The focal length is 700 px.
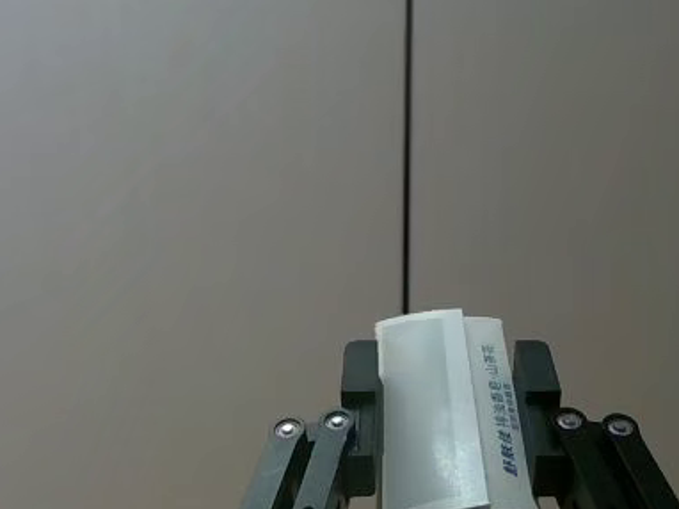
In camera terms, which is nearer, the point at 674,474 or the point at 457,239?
the point at 457,239

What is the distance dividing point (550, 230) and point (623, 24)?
0.13 meters

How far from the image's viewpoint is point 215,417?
35.4 centimetres

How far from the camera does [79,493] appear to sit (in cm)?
34.5

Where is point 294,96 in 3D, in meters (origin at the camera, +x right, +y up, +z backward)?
(-0.022, 0.079, -0.353)

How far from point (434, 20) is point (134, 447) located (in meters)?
0.26

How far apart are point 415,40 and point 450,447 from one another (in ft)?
0.86

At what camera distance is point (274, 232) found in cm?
35.5

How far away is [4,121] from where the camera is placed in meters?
0.33

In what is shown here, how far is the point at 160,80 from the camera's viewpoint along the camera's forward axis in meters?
0.34

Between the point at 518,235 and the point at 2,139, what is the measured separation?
259 millimetres

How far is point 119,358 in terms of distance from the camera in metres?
0.35

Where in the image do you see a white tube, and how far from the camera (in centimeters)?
(439, 415), 15.6 centimeters

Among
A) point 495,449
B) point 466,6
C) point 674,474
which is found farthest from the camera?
point 674,474

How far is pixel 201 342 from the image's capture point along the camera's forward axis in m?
0.35

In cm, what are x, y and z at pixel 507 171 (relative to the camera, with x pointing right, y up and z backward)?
(9.2, 4.5, -37.3)

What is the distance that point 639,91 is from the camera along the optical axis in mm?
382

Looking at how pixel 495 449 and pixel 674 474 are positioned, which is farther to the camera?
pixel 674 474
